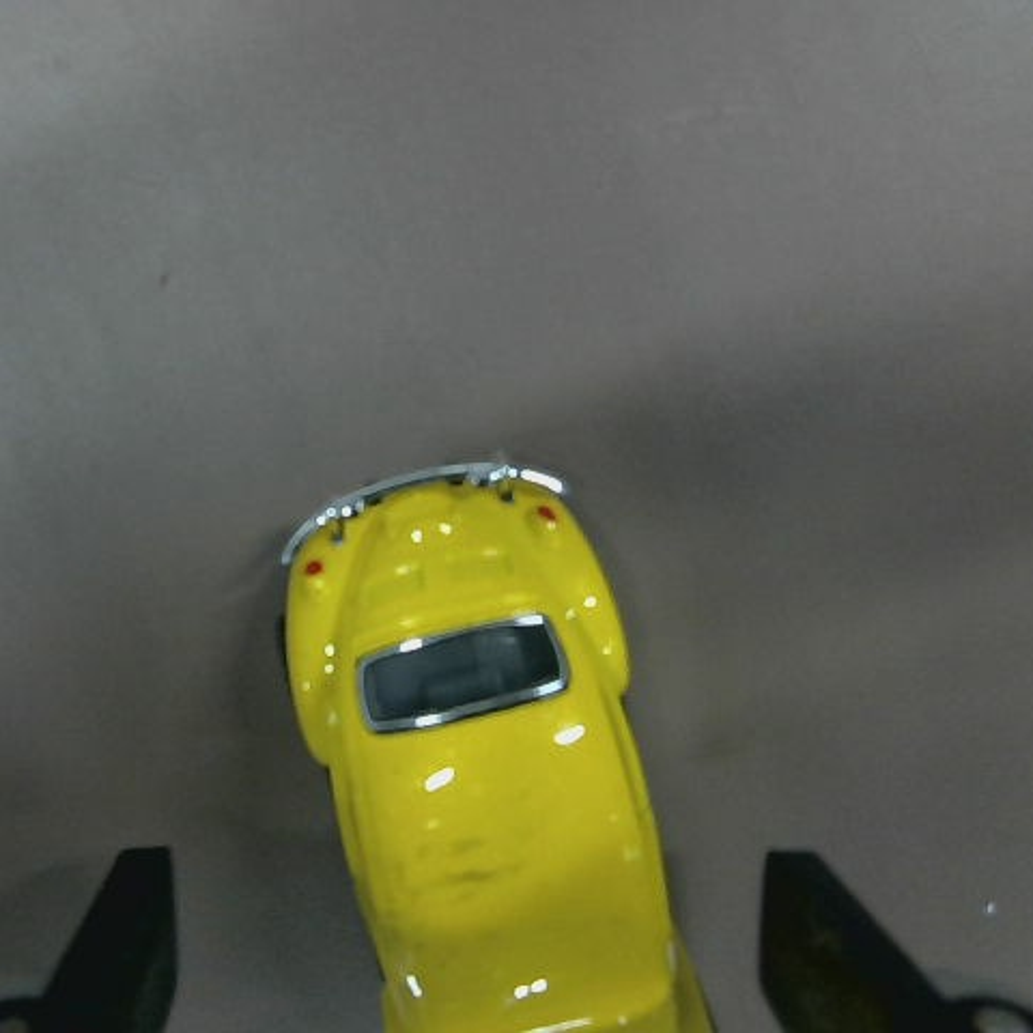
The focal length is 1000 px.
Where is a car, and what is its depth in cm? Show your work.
Position in the image: (459, 661)
Endpoints: (335, 802), (631, 736)
Span in the image = √((631 − 335)² + (802 − 736)²) = 303 px
Physical span ≈ 4.0 cm
Depth = focal length × physical span / span in the image = 1000 × 4.0 / 303 = 13.2 cm
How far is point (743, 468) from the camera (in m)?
0.15
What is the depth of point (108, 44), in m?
0.14
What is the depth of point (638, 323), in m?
0.15
